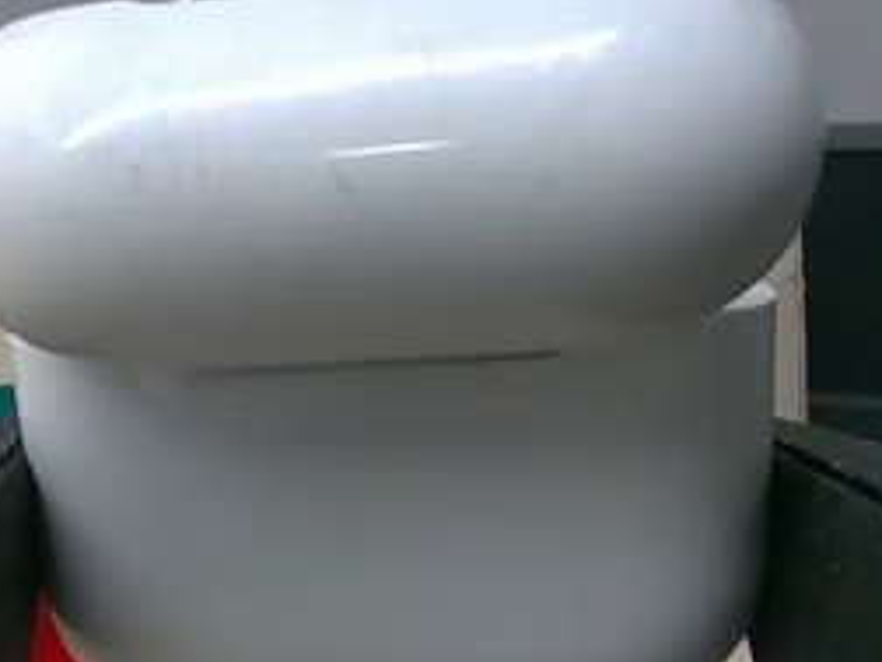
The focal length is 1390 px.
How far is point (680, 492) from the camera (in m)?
0.084
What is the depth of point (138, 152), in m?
0.072
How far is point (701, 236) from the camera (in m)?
0.071
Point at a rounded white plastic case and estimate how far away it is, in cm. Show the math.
Pixel: (390, 411)
Edge pixels: (18, 393), (770, 326)
Size in the image = sqrt((770 - 18)**2 + (393 - 326)**2) = 755 px
Actual size ~ 4.7 cm
Distance from the camera = focal length * actual size / size in the image = 1390 * 4.7 / 755 = 8.7 cm
